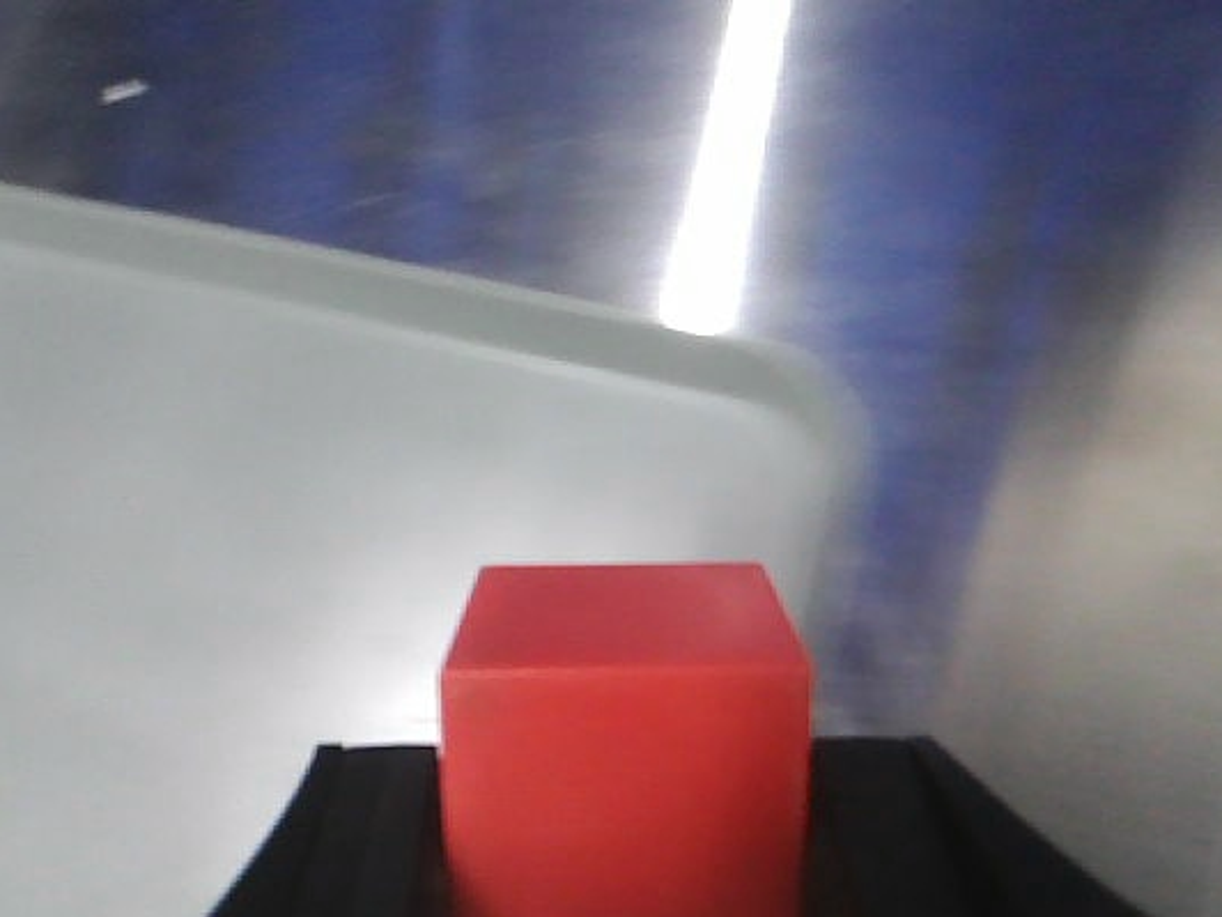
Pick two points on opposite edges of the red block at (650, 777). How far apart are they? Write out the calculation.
Physical size ≈ 3.4 cm
Endpoints: (442, 779), (807, 776)
Size in the image = √((807 − 442)² + (779 − 776)²) = 365 px
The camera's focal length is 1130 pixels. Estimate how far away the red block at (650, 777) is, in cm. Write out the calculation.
Depth = focal length × physical size ÷ size in the image = 1130 × 3.4 ÷ 365 = 10.5 cm
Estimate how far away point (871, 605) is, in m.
0.267
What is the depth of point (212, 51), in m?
0.316
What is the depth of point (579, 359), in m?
0.275
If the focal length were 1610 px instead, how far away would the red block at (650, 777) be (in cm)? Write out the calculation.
Depth = focal length × physical size ÷ size in the image = 1610 × 3.4 ÷ 365 = 15.0 cm
